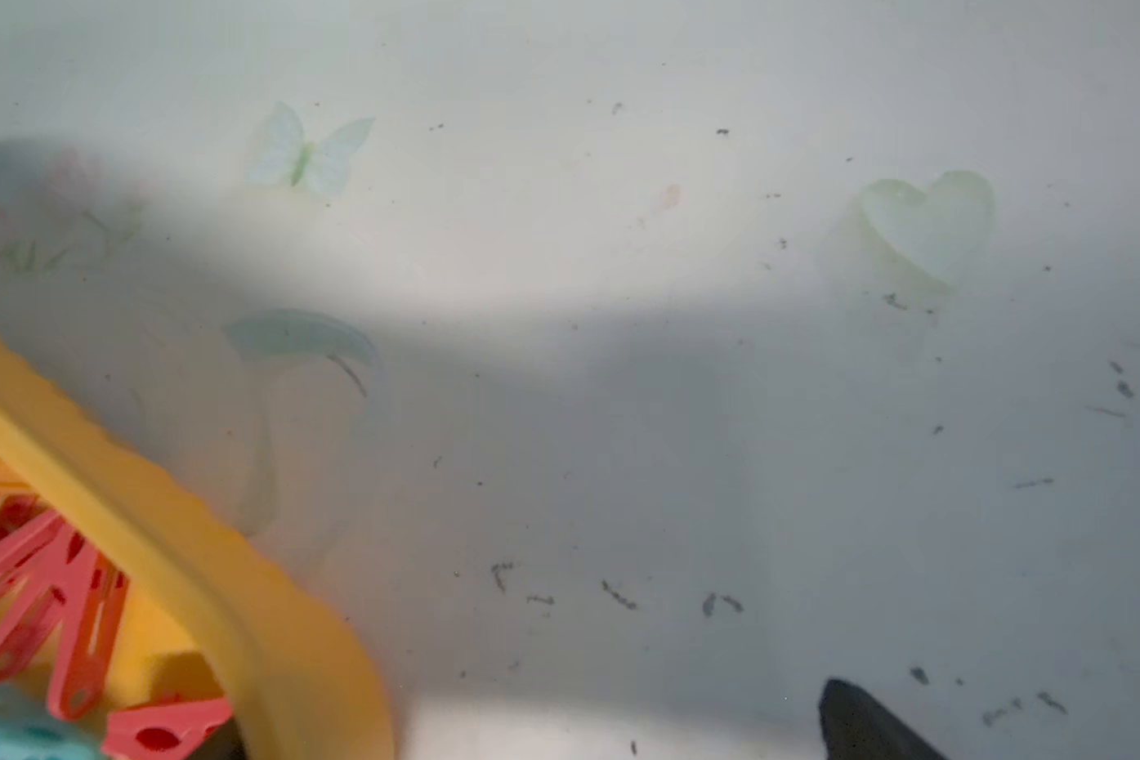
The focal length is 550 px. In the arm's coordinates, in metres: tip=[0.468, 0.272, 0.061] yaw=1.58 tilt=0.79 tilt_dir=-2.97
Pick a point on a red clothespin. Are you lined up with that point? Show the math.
Red clothespin: pixel (77, 587)
Going straight down, the gripper lands at: (571, 675)
Error right in the picture ≈ -0.133 m
Error up in the picture ≈ 0.018 m
Picture right, in the arm's axes = (cos(yaw), sin(yaw)) = (cos(1.58), sin(1.58)) = (-0.009, 1.000)
Picture up, in the arm's axes = (-sin(yaw), cos(yaw)) = (-1.000, -0.009)
Move = error right × picture right + error up × picture up = -0.133 × (-0.009, 1.000) + 0.018 × (-1.000, -0.009) = (-0.017, -0.133) m
New position = tip + move = (0.468, 0.272) + (-0.017, -0.133) = (0.451, 0.139) m
Length of the move = √((-0.017)² + (-0.133)²) = 0.134 m
Lined up (within 0.02 m)? 0.134 ≥ 0.02, so no
